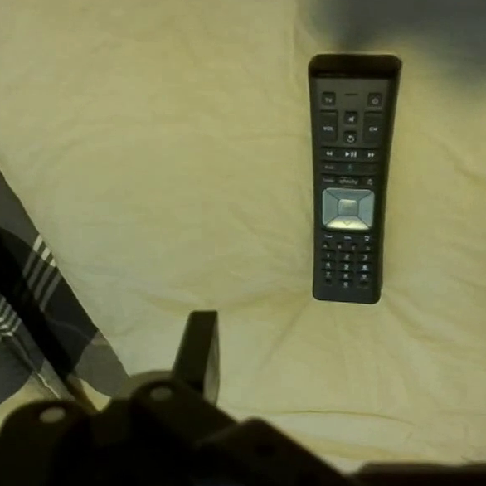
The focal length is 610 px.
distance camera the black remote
Somewhere near 36.5 centimeters.
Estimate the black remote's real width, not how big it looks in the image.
It's about 4.4 centimeters across.
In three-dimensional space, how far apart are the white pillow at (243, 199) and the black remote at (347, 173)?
About 8.3 centimeters apart.
